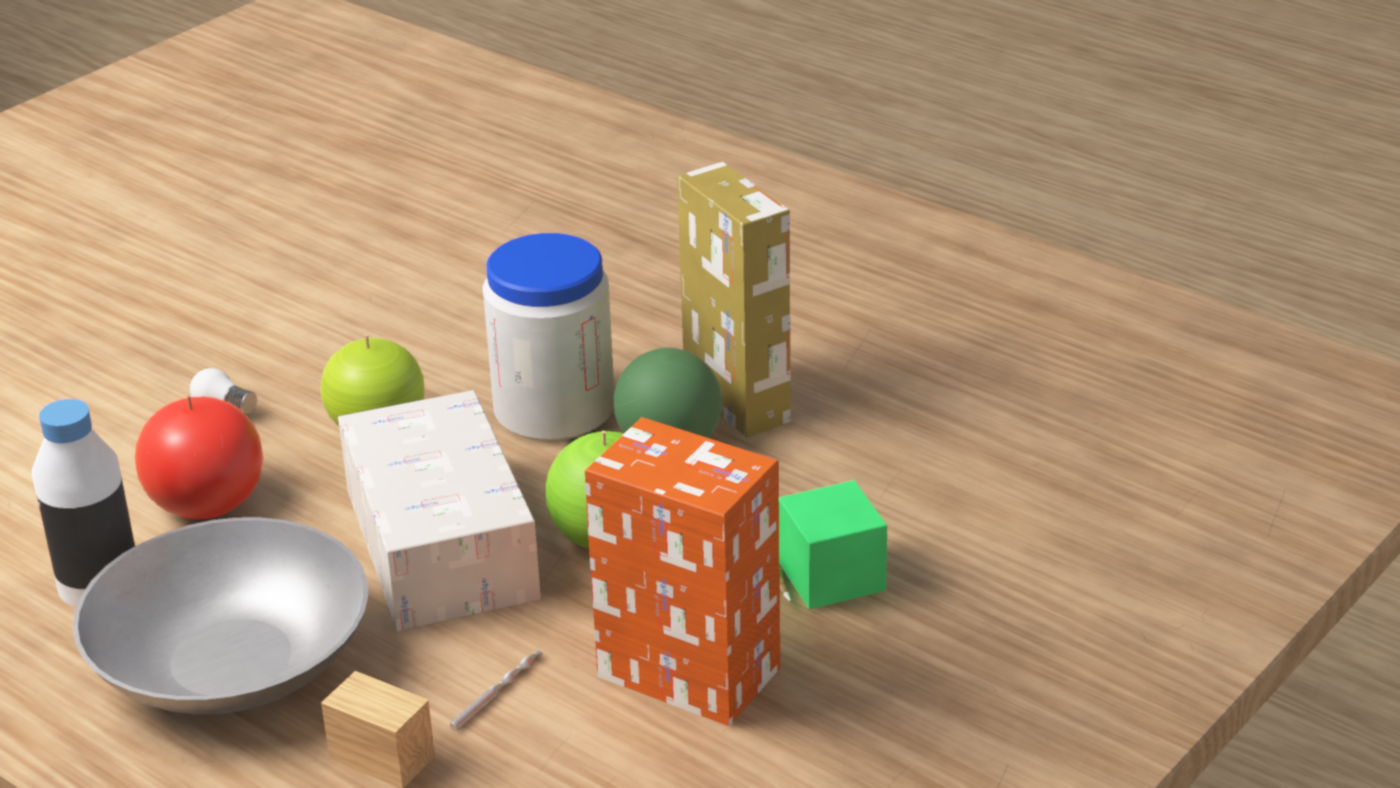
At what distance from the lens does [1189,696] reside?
1384mm

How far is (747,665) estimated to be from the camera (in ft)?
4.495

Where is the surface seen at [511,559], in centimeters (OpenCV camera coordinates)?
(-11.7, 10.3, 145.2)

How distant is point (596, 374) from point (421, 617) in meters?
0.240

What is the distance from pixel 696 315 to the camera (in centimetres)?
163.0

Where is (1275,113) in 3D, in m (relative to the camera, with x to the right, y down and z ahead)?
(0.873, -0.426, 3.540)

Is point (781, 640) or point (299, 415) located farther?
point (299, 415)

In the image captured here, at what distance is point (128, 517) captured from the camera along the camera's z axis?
58.16 inches

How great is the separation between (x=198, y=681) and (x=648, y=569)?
0.960 feet

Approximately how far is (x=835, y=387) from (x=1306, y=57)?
226.7cm

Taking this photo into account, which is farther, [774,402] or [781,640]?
[774,402]

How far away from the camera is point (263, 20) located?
2.238 meters

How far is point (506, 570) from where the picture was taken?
1.455 meters

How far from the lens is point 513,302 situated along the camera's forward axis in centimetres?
156.8

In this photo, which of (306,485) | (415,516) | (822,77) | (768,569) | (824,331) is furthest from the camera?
(822,77)

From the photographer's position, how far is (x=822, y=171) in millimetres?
1952

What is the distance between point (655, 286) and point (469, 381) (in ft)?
0.610
